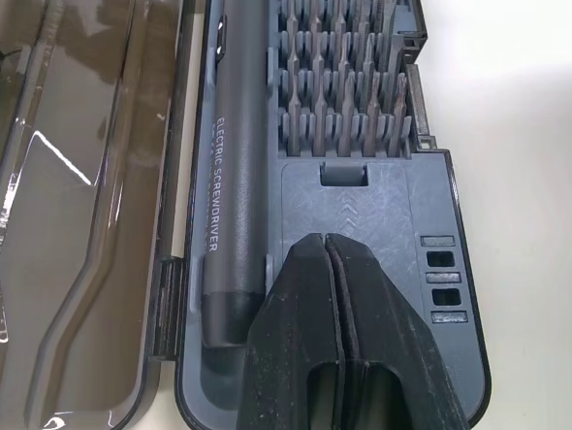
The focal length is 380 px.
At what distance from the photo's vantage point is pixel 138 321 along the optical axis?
0.114 meters

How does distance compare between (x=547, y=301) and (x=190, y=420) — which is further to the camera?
(x=547, y=301)

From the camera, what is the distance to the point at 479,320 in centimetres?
10.1

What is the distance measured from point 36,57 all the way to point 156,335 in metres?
0.125

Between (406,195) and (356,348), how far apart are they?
6.8 cm

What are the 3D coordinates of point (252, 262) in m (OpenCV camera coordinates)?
(-0.008, 0.012, 0.096)

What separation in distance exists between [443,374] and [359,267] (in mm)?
24

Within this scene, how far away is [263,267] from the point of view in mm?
98

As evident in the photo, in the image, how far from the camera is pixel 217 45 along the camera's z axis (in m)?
0.127

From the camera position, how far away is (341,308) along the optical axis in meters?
0.065

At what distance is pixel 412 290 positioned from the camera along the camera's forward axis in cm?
10.4

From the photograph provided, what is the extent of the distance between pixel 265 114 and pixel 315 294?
6.7 cm

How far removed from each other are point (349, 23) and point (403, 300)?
11.2cm

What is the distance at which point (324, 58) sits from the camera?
0.130m

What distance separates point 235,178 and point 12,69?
115 millimetres

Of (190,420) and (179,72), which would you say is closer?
(190,420)

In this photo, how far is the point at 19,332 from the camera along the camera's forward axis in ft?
0.368

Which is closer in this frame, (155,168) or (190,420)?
(190,420)

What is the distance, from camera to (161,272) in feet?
0.372

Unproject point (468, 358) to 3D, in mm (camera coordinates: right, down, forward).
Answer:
(47, 37, 98)

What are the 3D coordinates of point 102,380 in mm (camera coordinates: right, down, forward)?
(-53, 48, 109)
